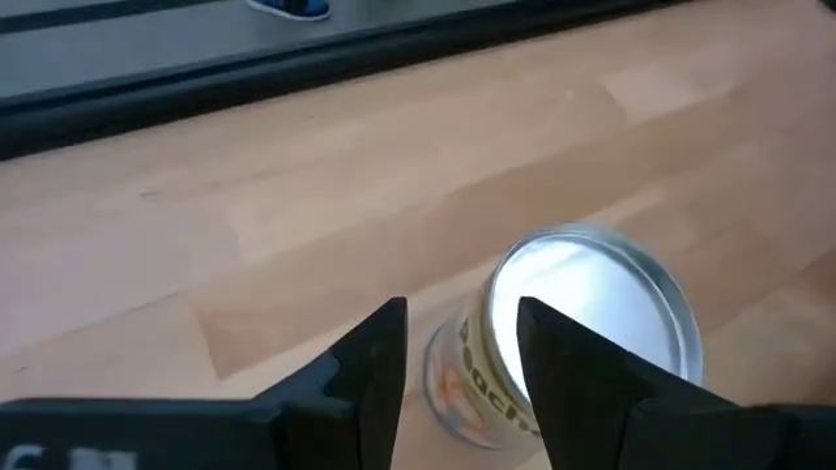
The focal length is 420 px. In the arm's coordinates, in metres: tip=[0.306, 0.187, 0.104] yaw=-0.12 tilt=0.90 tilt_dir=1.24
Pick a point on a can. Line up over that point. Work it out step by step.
Can: pixel (576, 266)
Going straight down, the gripper lands at: (388, 389)
Offset right in the image ~ 0.042 m
Offset up in the image ~ 0.021 m
Image right, in the arm's axes = (cos(yaw), sin(yaw)) = (cos(-0.12), sin(-0.12)) = (0.993, -0.120)
Image up, in the arm's axes = (-sin(yaw), cos(yaw)) = (0.120, 0.993)
Move = offset right * image right + offset up * image up = 0.042 * (0.993, -0.120) + 0.021 * (0.120, 0.993) = (0.044, 0.016) m
New position = tip + move = (0.306, 0.187) + (0.044, 0.016) = (0.350, 0.203) m
Length of the move = sqrt(0.044**2 + 0.016**2) = 0.047 m
Lined up before moving (within 0.02 m)? 0.047 >= 0.02, so no
